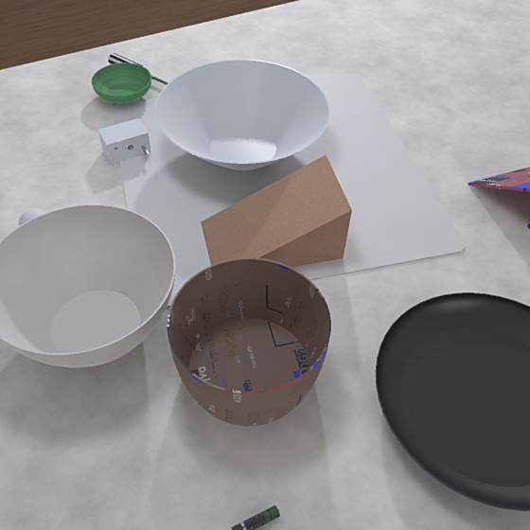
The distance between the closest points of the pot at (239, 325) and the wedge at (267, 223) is 55 millimetres.
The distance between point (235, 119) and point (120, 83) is 213 millimetres.
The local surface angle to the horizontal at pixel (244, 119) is 44 deg.
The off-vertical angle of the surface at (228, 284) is 5 deg.
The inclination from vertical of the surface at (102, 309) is 90 deg.
